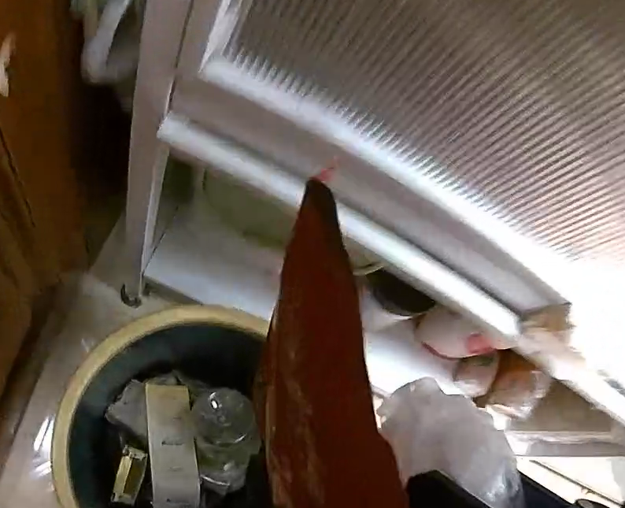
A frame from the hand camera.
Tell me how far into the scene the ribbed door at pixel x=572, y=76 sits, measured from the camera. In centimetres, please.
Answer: 15.4 cm, roughly.
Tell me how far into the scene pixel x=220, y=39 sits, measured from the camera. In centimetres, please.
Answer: 19.5 cm, roughly.
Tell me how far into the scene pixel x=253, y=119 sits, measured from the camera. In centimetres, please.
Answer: 22.6 cm, roughly.
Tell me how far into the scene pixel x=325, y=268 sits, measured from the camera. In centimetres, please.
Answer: 9.4 cm, roughly.
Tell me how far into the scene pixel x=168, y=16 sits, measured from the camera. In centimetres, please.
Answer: 18.1 cm, roughly.
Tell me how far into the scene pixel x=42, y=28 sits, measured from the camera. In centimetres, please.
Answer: 18.4 cm, roughly.
